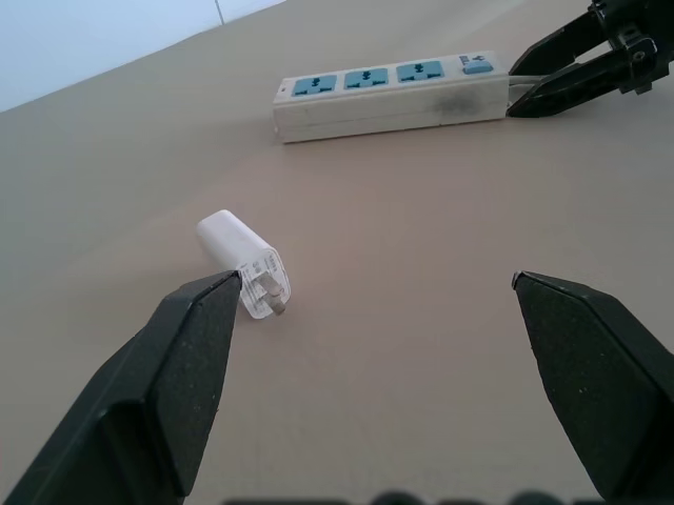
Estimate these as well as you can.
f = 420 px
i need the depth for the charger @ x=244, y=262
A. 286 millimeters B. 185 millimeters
B. 185 millimeters
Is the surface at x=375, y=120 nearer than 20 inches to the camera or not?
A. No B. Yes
B. Yes
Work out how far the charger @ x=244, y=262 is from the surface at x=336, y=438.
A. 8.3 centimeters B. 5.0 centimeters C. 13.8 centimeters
A. 8.3 centimeters
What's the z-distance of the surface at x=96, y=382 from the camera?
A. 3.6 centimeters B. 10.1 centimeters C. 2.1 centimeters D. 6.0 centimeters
D. 6.0 centimeters
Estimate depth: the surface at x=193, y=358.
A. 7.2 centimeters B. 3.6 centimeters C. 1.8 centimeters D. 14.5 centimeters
A. 7.2 centimeters
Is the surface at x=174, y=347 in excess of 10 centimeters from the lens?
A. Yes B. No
B. No
